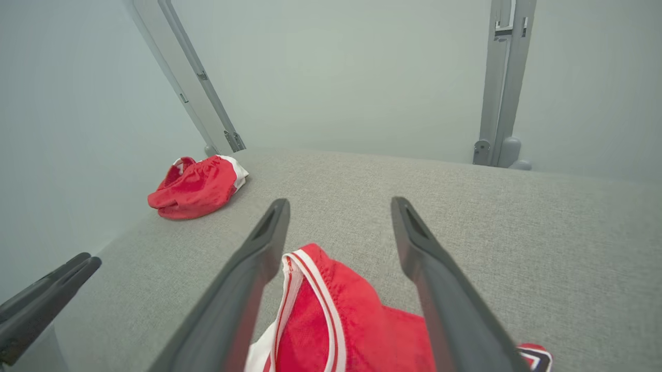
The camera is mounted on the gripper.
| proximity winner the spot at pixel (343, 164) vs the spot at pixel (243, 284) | The spot at pixel (243, 284) |
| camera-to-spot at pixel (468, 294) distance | 7 cm |
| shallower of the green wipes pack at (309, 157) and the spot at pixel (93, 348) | Not found |
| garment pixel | (331, 310) |
